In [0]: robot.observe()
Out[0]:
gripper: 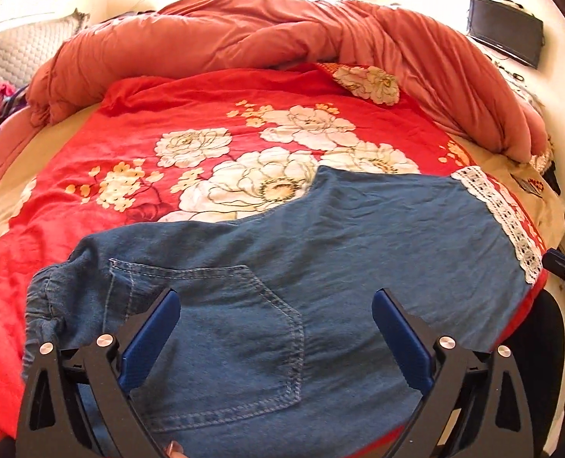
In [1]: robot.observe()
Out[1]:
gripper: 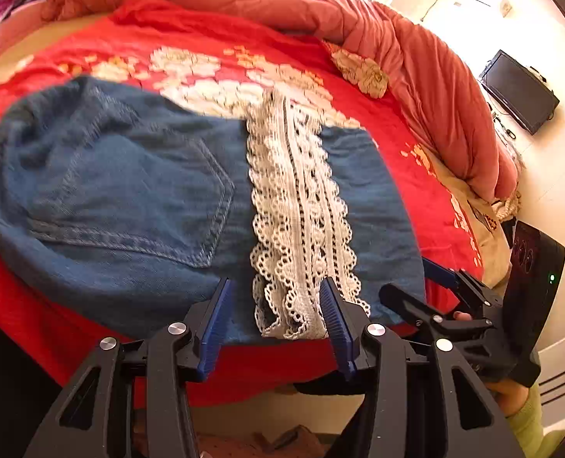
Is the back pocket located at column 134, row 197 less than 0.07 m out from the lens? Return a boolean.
false

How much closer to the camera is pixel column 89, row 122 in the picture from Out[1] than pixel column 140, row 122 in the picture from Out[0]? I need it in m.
0.263

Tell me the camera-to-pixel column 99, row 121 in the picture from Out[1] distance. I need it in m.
0.097

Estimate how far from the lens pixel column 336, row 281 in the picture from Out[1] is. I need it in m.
0.152

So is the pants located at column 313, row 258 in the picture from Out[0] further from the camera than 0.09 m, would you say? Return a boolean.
true

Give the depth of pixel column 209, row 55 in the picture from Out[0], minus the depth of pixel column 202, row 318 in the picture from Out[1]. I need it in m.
0.352

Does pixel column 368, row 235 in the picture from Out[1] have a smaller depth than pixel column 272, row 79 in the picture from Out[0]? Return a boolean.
true

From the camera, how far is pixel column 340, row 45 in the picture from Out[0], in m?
0.462

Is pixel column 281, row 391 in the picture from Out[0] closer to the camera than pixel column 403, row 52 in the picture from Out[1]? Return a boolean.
true

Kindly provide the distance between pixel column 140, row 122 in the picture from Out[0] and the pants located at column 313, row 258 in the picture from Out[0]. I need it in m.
0.405

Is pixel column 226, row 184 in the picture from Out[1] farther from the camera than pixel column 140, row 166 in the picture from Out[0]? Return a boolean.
false

